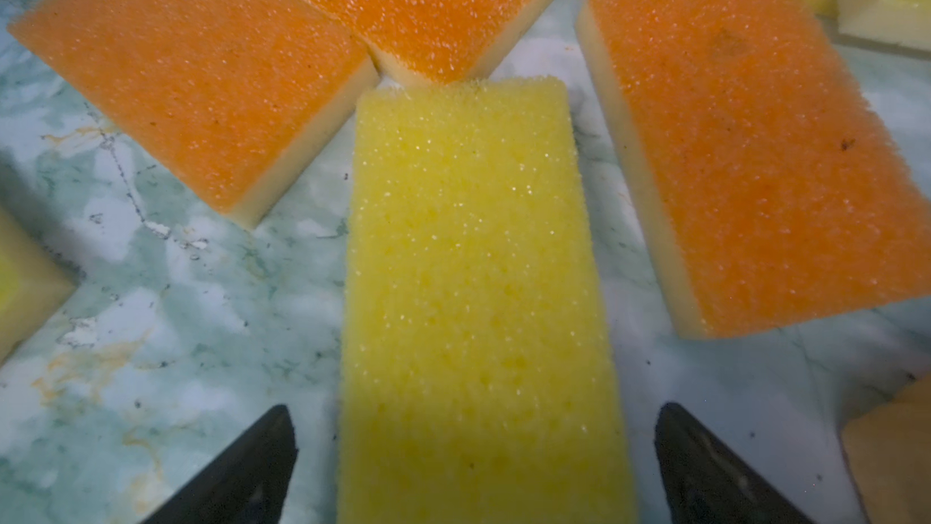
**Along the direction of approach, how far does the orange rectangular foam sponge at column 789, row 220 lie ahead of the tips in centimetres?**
approx. 3.4 centimetres

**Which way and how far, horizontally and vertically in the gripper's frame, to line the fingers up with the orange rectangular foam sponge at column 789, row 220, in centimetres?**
right 9.3 centimetres, up 3.7 centimetres

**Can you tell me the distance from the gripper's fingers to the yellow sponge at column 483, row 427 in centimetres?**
approx. 0.5 centimetres

